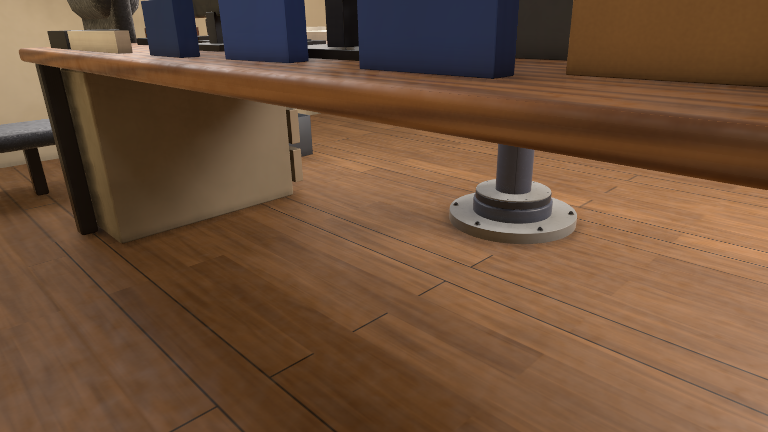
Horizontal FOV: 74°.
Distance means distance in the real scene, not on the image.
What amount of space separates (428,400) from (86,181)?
1.736 metres

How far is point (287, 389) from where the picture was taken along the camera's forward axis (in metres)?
1.247

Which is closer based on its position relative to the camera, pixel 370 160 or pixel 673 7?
pixel 673 7

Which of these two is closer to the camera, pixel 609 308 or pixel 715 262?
pixel 609 308

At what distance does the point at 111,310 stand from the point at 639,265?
5.835 feet

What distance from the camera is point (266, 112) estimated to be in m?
2.409

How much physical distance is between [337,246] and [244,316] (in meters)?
0.557

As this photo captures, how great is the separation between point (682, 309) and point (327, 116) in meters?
3.723

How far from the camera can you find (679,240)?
6.607ft

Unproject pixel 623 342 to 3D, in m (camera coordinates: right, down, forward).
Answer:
(0.652, 0.344, 1.397)

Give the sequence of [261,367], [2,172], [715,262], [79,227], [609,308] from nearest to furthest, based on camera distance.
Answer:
1. [261,367]
2. [609,308]
3. [715,262]
4. [79,227]
5. [2,172]

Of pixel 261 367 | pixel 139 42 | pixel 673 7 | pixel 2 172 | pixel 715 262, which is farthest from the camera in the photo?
pixel 2 172

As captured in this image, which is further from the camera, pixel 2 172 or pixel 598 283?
pixel 2 172

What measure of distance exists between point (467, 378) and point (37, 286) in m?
1.495

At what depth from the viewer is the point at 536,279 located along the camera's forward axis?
174.0 centimetres

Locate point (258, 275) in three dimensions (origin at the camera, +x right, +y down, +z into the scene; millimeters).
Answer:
(-443, 210, 1810)

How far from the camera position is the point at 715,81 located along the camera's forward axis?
1.877ft

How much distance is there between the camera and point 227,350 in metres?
1.400

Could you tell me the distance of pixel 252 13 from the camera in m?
1.014

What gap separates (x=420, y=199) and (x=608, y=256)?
3.081 feet

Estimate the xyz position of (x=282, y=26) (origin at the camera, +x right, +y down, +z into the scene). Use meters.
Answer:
(-0.191, -0.357, 0.966)

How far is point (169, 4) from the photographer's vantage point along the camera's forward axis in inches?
46.01

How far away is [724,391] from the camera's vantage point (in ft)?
3.965
